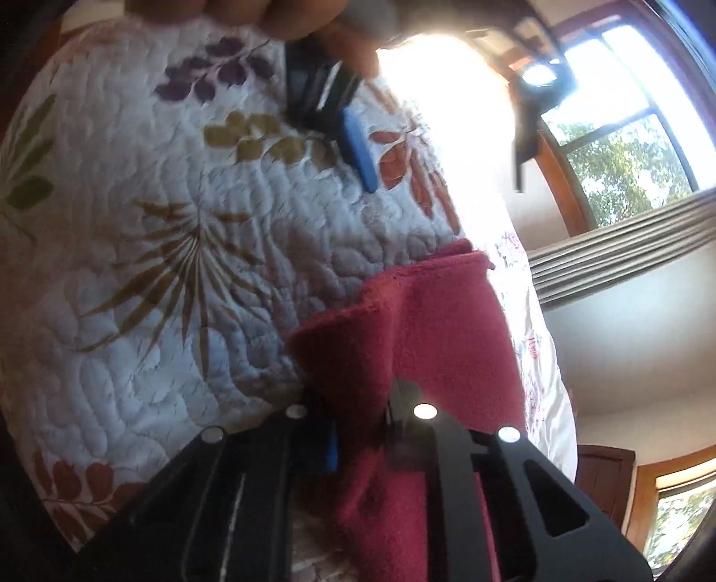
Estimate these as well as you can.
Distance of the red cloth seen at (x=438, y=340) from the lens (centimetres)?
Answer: ~17.8 centimetres
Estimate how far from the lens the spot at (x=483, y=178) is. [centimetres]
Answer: ~103.0 centimetres
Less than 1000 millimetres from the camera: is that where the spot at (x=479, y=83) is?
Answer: no
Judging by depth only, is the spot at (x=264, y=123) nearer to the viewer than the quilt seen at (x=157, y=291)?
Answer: no
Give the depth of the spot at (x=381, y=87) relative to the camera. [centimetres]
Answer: ~21.8 centimetres
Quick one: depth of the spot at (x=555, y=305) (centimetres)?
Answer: ~143.2 centimetres
